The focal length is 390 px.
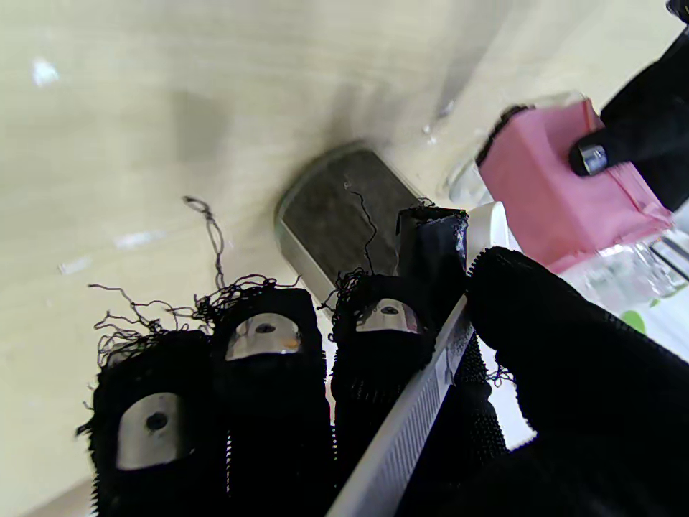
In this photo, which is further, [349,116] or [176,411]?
[349,116]

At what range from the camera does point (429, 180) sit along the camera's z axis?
0.434 m

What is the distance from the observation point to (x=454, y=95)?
0.339 m

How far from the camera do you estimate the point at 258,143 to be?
24.3 centimetres

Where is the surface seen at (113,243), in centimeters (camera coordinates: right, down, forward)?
(-13.2, -0.9, 23.3)

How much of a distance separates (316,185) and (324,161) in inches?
0.90

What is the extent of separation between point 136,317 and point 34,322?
6.4 centimetres

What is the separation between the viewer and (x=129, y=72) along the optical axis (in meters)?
0.170

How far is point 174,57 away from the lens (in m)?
0.176

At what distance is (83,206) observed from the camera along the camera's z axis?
0.204m

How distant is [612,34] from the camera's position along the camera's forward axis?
17.90 inches

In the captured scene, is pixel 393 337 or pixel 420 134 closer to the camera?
pixel 393 337

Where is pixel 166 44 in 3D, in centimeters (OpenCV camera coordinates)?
(-7.5, -9.1, 17.0)

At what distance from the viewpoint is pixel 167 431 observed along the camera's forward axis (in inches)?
2.58

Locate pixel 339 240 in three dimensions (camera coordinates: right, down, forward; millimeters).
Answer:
(-3, -12, 265)

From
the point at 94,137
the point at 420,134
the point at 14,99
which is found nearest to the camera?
the point at 14,99

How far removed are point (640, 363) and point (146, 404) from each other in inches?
3.16

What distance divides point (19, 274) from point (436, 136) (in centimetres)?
32.9

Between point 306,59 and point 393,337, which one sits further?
point 306,59

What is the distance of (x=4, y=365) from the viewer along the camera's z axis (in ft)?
0.824

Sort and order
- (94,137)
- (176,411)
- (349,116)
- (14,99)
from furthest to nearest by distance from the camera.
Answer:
(349,116) → (94,137) → (14,99) → (176,411)

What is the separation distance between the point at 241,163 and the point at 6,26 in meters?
0.123

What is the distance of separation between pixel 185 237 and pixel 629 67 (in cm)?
69.8
